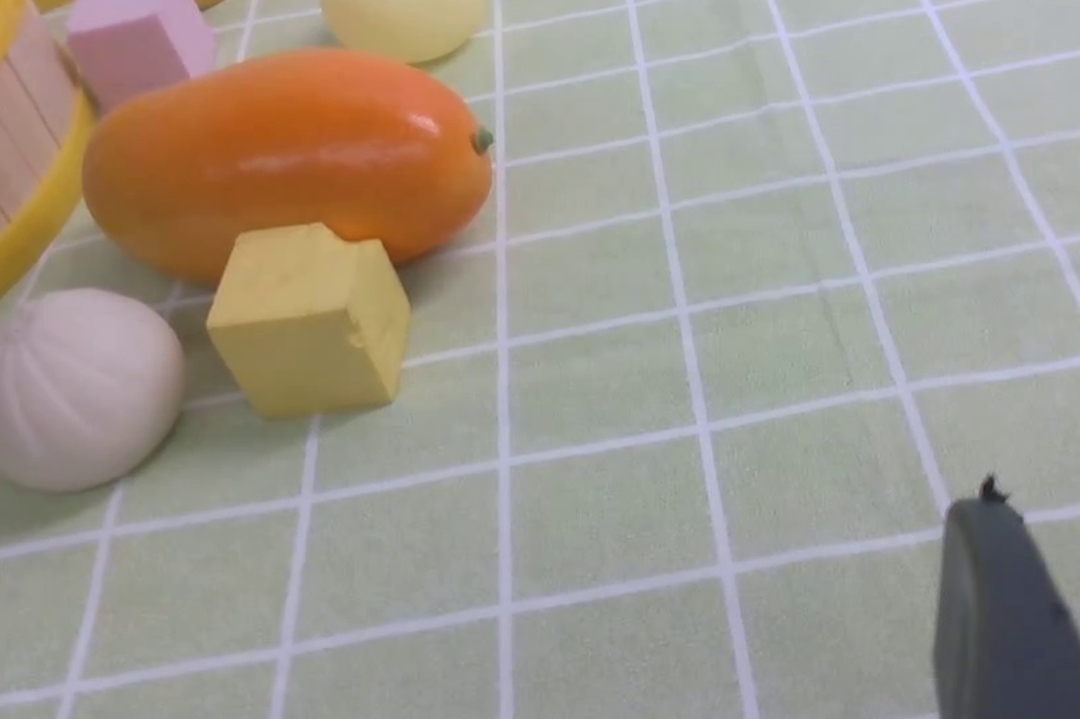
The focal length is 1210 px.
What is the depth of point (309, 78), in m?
0.334
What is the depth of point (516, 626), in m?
0.265
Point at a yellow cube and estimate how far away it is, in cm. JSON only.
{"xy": [312, 302], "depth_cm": 30.0}
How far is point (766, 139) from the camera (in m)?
0.368
